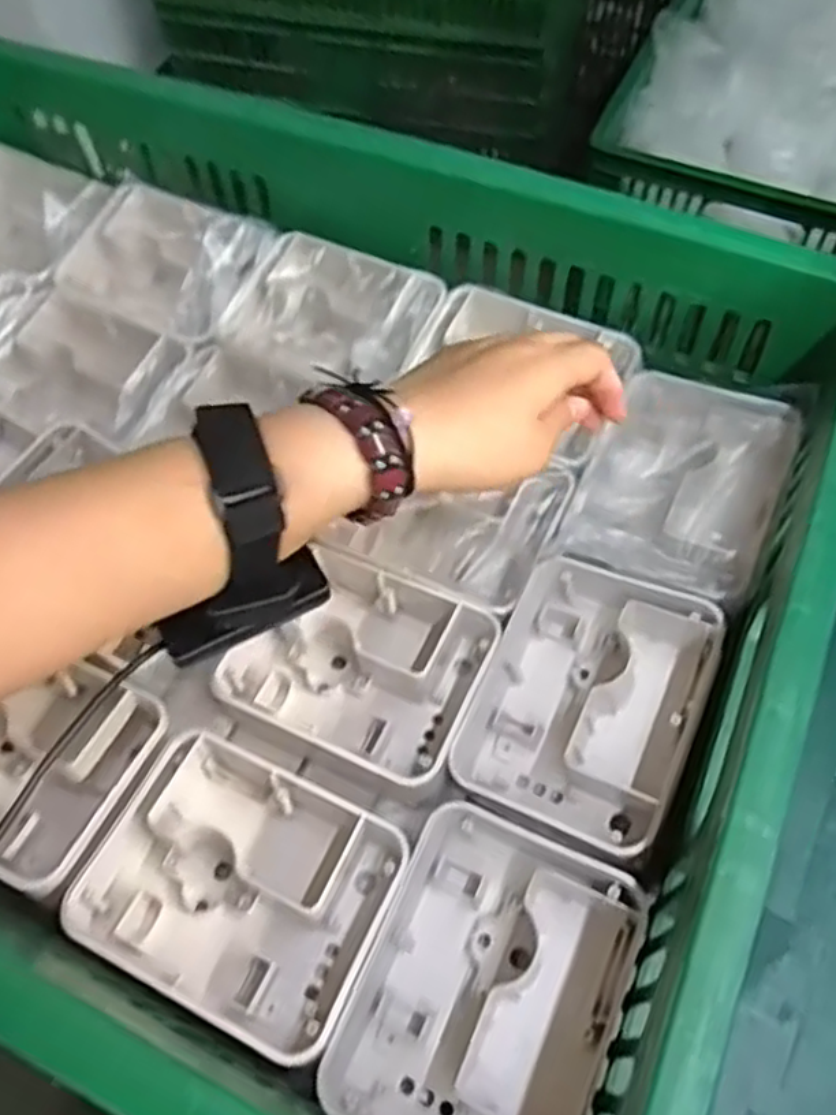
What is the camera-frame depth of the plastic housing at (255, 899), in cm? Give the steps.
Edges: (109, 828), (362, 959)
Physical size parallel to the image plane ≈ 12.8 cm
Size in pixels = √((362 - 109)² + (959 - 828)²) = 285 px
Focal length ≈ 880 px
Depth = focal length · physical size / size in pixels = 880 · 12.8 / 285 = 39.5 cm
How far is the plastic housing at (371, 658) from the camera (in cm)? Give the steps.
Edges: (214, 667), (442, 769)
Physical size parallel to the image plane ≈ 13.2 cm
Size in pixels = √((442 - 214)² + (769 - 667)²) = 250 px
Depth = focal length · physical size / size in pixels = 880 · 13.2 / 250 = 46.5 cm
